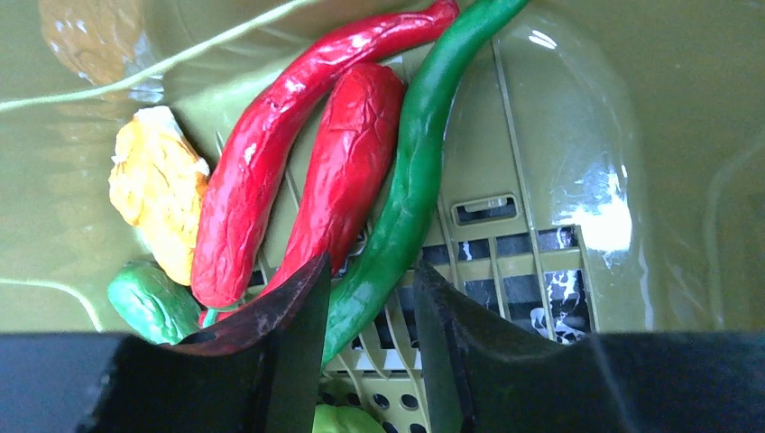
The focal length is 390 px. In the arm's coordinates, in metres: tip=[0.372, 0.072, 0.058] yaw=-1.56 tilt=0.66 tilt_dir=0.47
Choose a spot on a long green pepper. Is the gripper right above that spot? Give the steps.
Long green pepper: at (359, 295)
Where the gripper would land: (370, 269)
Offset right in the image ≈ -0.002 m
Offset up in the image ≈ -0.009 m
Image right, in the arm's axes = (cos(yaw), sin(yaw)) = (cos(-1.56), sin(-1.56)) = (0.011, -1.000)
Image up, in the arm's axes = (-sin(yaw), cos(yaw)) = (1.000, 0.011)
Move = offset right * image right + offset up * image up = -0.002 * (0.011, -1.000) + (-0.009) * (1.000, 0.011) = (-0.009, 0.002) m
New position = tip + move = (0.372, 0.072) + (-0.009, 0.002) = (0.363, 0.074) m
Length of the move = sqrt((-0.009)^2 + 0.002^2) = 0.009 m
Lined up (within 0.02 m)? 0.009 < 0.02, so yes
